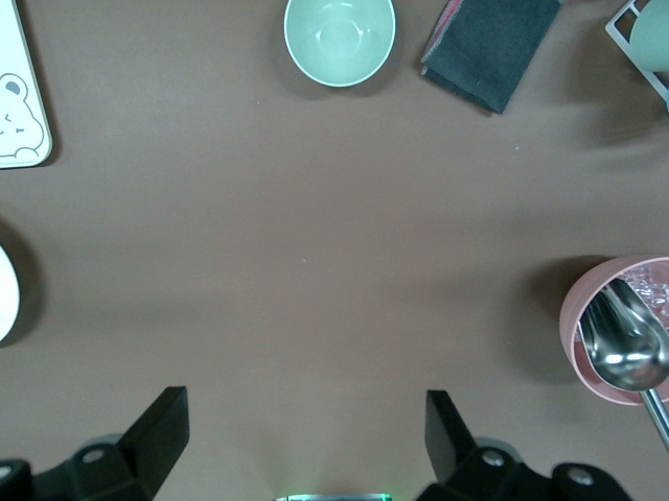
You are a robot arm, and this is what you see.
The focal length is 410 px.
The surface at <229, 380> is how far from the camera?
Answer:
approx. 601 millimetres
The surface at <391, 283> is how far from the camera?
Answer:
approx. 557 millimetres
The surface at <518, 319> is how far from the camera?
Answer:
approx. 569 millimetres
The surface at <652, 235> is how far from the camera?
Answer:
approx. 534 millimetres
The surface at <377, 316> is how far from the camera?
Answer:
approx. 571 millimetres
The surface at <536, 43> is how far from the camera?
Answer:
approx. 460 millimetres
